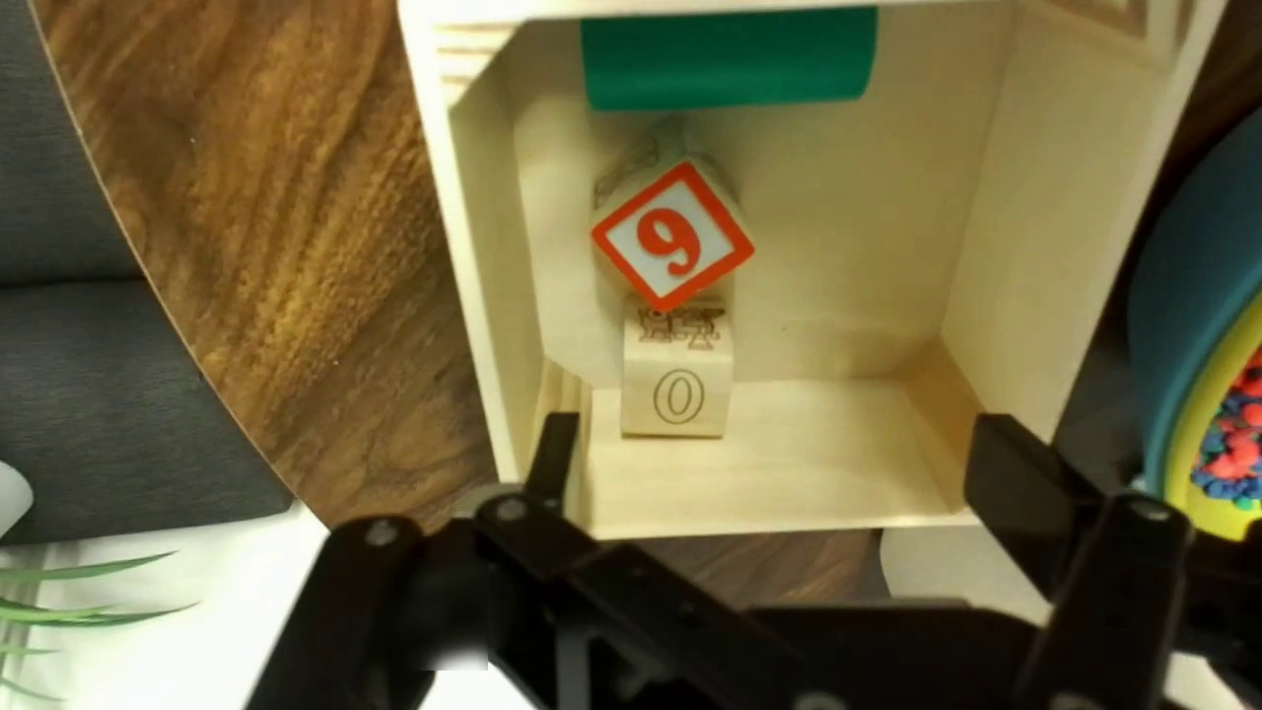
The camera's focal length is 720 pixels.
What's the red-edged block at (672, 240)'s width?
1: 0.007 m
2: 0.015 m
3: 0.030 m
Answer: 3
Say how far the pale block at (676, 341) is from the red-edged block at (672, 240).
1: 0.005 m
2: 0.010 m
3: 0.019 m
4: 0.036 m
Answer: 4
